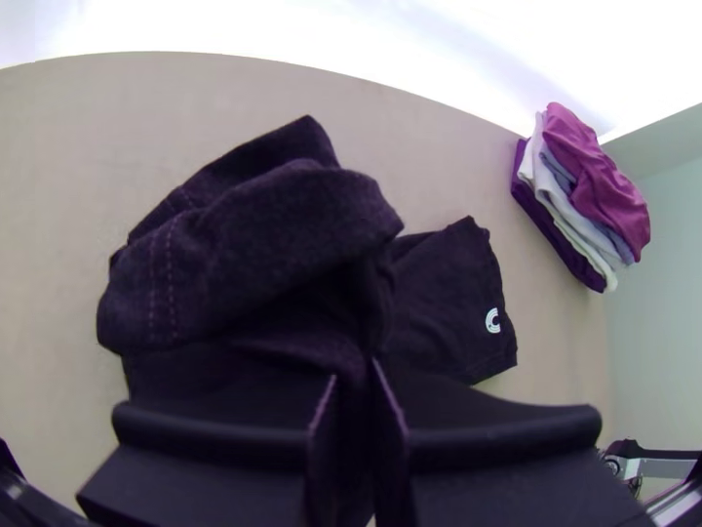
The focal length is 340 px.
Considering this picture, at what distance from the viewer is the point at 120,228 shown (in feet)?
0.727

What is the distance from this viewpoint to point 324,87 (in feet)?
1.167

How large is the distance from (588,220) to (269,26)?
574mm

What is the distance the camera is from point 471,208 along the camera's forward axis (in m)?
0.437

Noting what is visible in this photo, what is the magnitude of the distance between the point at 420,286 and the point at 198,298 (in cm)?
28.1

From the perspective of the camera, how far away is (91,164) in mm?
214

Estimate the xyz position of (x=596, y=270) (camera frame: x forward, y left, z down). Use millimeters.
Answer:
(515, -465, 12)

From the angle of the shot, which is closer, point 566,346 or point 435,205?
point 435,205

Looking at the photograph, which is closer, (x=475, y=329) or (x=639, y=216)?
(x=475, y=329)

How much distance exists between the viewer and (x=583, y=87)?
0.524 meters

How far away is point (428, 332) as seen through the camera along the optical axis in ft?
1.052

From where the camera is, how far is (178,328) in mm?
77

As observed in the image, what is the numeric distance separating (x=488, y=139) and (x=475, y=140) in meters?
0.046

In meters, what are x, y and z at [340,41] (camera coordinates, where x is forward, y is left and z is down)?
(0.376, 0.014, -0.294)

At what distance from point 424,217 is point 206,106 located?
0.268 m

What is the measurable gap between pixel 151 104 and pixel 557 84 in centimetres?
69.6

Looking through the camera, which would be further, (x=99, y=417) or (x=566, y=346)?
(x=566, y=346)

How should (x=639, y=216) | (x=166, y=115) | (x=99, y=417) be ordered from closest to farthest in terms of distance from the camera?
(x=99, y=417) → (x=166, y=115) → (x=639, y=216)

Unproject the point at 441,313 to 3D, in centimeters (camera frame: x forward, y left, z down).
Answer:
(33.8, -9.3, 5.2)

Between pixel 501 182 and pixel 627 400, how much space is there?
86.2 cm

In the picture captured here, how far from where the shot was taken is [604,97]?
0.555 m

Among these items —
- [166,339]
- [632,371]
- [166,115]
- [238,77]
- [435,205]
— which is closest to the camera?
[166,339]

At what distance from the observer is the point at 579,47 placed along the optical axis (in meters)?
0.398
